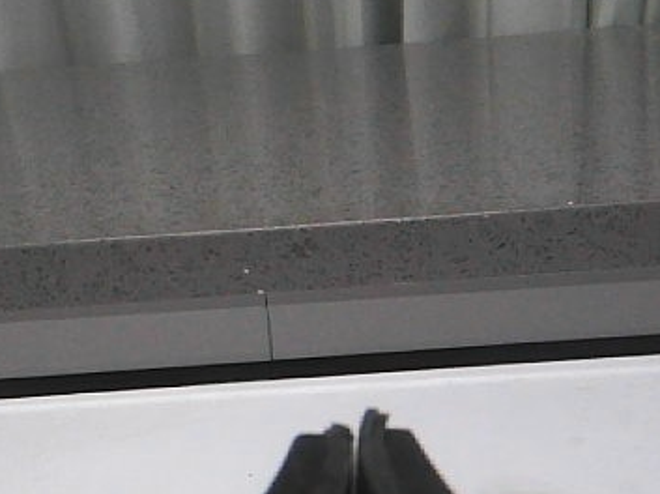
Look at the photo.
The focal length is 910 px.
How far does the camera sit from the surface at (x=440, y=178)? 0.569 m
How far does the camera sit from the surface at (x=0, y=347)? 0.545 m
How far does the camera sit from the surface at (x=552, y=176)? 0.548 m
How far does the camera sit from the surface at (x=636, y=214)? 0.495 m
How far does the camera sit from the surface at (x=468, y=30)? 1.134 m
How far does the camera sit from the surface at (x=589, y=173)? 0.550 m
